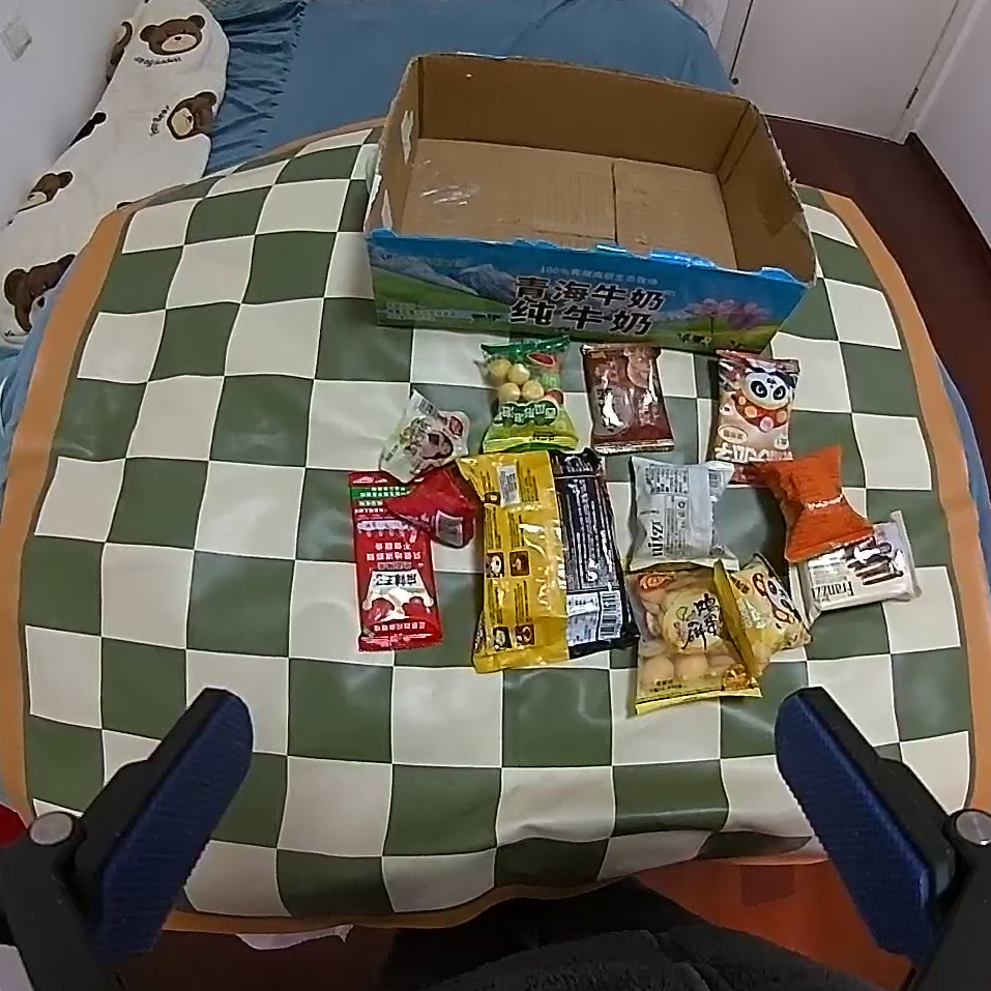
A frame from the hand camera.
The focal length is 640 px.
**If a bug swapped left and right in a detector, which object would it wrongly call the left one, the brown packet at (628, 400) or the long red packet at (395, 565)?**
The brown packet.

**Which side of the white wafer packet at (861, 576) is the midpoint between the long yellow packet at (521, 565) and the white wafer packet at (861, 576), left or right?**
Left.

**Sweeping across the image from its left edge, which of the grey-white packet at (676, 508) or the long yellow packet at (521, 565) would the gripper draw level with first?**
The long yellow packet.

**Would a person facing the camera need to reach to their left to get the yellow biscuit bag at (690, 643)?**
Yes.

